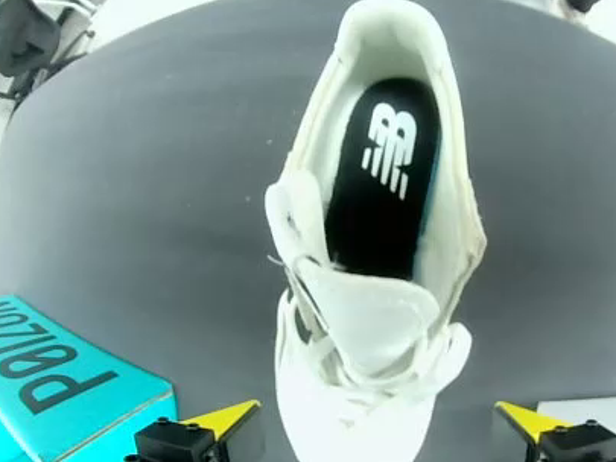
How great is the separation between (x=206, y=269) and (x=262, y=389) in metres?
0.104

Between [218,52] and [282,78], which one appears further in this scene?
[218,52]

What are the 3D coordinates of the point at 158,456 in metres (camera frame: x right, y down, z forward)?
(-0.045, 0.057, 0.066)

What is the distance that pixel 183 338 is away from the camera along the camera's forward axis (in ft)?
0.819

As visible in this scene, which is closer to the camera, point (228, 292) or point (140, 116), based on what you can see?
point (228, 292)

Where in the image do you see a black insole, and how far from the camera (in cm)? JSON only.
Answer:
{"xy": [374, 183], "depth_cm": 18.9}

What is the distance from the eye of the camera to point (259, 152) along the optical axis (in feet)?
0.810

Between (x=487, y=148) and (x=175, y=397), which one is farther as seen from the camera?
(x=175, y=397)

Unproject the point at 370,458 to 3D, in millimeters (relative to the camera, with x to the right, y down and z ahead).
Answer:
(30, 127, 145)

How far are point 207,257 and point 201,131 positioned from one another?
110 millimetres

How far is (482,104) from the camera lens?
0.682ft

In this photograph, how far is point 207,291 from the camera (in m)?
0.246

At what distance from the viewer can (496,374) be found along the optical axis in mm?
183

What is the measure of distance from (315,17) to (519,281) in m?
0.286

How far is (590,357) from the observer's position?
6.38 inches

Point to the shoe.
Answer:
[365,295]

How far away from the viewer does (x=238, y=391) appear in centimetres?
23.2

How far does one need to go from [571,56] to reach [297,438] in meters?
0.383

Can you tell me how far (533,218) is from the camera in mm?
189
